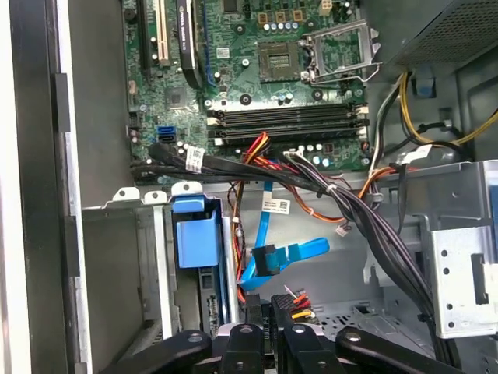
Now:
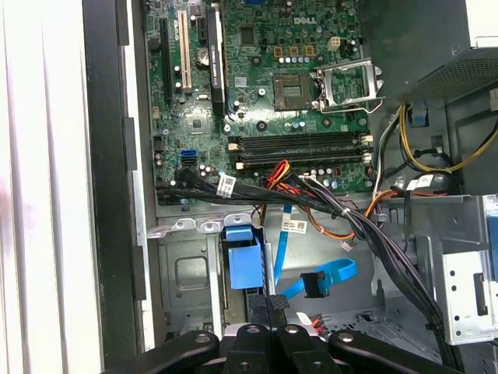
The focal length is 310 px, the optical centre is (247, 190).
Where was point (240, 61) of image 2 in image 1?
[223, 30]
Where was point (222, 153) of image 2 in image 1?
[203, 129]
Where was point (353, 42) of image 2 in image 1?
[347, 4]
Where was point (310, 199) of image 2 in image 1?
[291, 175]
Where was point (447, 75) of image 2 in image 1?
[450, 28]
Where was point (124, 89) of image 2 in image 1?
[56, 42]
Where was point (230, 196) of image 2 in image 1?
[201, 171]
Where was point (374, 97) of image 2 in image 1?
[370, 62]
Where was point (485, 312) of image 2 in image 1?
[486, 301]
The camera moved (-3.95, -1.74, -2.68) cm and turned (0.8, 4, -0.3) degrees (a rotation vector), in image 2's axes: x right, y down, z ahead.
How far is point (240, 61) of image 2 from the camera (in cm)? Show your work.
In image 1: (223, 30)
Lens distortion: small
Without the rotation = (223, 30) rotated by (-0.8, -4, 0.3) degrees = (202, 34)
Parallax in x = 202 − 240 = -38 px
Pixels from centre = 202 − 247 = -45 px
Depth = (focal length × move right − pixels from centre × move ahead) ÷ parallax = (310 × (-3.95) − (-45) × (-2.68)) ÷ (-38) = (-1224.5 − 120.6) ÷ (-38) = -1345.1 ÷ (-38) = 35.4 cm
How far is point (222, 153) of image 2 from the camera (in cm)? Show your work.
In image 1: (203, 129)
Lens distortion: small
Without the rotation = (203, 129) rotated by (-0.8, -4, 0.3) degrees = (181, 132)
Parallax in x = 181 − 222 = -41 px
Pixels from centre = 181 − 247 = -66 px
Depth = (focal length × move right − pixels from centre × move ahead) ÷ parallax = (310 × (-3.95) − (-66) × (-2.68)) ÷ (-41) = (-1224.5 − 176.88) ÷ (-41) = -1401.38 ÷ (-41) = 34.2 cm
